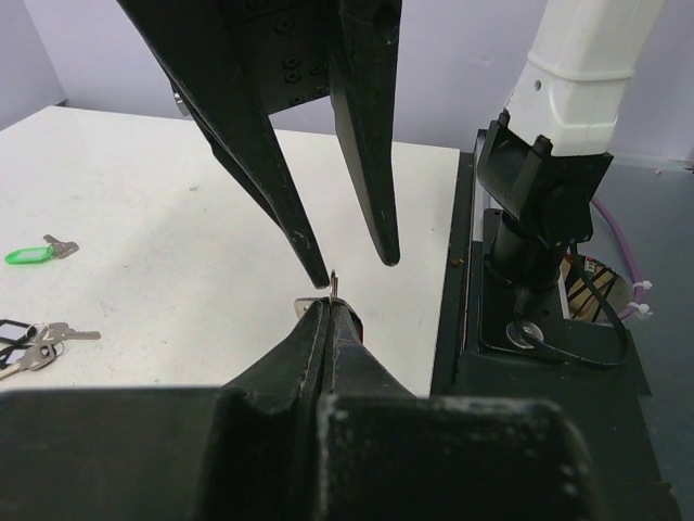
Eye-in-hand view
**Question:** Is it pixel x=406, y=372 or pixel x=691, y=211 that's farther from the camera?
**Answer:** pixel x=691, y=211

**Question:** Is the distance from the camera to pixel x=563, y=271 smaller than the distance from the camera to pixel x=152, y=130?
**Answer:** yes

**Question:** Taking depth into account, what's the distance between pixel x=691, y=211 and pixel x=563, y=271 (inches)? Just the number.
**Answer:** 8.5

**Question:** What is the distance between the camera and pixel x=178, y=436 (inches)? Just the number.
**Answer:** 1.3

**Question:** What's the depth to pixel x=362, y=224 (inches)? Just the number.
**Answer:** 18.7

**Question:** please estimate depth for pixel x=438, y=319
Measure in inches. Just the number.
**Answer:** 14.7

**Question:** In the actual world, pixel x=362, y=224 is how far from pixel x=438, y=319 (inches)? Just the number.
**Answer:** 5.9

